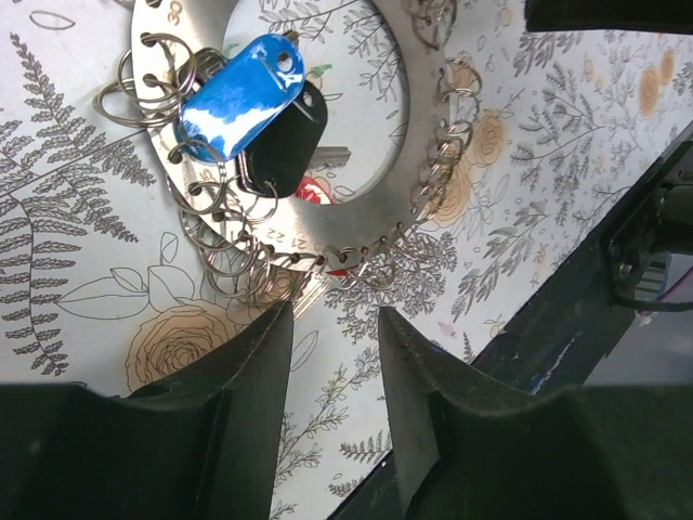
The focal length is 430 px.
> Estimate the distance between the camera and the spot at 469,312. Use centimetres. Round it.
24 centimetres.
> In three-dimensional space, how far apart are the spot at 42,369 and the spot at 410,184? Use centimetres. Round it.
16 centimetres.
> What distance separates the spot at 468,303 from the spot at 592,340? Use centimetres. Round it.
18 centimetres.
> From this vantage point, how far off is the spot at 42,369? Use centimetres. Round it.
12 centimetres.
